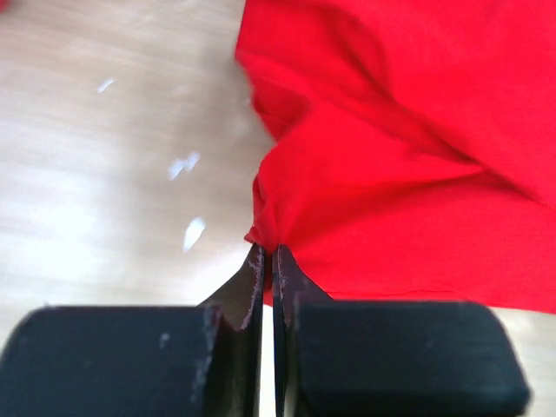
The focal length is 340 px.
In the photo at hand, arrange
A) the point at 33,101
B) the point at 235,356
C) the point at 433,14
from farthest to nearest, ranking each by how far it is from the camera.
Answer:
the point at 433,14 → the point at 33,101 → the point at 235,356

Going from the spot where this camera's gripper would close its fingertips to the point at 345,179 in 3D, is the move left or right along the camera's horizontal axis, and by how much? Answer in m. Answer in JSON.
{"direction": "right", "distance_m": 0.047}

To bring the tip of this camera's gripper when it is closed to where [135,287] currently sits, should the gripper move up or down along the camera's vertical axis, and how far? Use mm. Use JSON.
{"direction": "down", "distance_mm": 30}

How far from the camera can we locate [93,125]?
193 mm

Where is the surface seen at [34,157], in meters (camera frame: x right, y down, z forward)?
(-0.138, -0.030, 0.190)

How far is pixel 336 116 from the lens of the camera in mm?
216

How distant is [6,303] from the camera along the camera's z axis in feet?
0.66

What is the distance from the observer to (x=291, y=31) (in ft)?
0.62

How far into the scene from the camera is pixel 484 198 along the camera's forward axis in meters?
0.21

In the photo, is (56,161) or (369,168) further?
(369,168)

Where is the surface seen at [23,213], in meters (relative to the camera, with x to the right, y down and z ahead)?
(-0.147, 0.002, 0.193)

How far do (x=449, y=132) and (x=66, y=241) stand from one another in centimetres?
25.1

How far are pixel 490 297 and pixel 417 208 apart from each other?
3.69 inches

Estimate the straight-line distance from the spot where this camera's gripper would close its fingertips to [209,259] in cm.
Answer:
8.3

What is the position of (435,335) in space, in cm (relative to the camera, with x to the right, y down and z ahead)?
(1.5, 1.2, 3.3)

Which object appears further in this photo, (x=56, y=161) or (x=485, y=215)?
(x=485, y=215)

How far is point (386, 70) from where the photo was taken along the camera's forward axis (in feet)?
0.69

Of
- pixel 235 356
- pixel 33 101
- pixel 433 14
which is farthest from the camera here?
pixel 433 14

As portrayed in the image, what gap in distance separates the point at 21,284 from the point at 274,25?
0.688 ft

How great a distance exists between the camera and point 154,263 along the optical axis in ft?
0.70

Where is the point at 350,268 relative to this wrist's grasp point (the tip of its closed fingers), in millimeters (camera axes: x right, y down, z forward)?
(47, 17, 57)

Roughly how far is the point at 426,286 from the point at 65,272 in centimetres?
22.5

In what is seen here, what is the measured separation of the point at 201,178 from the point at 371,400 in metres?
0.19

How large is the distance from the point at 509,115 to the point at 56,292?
0.30 meters

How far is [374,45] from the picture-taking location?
0.20 meters

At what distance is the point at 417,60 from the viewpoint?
21.5cm

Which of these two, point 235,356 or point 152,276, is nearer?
point 235,356
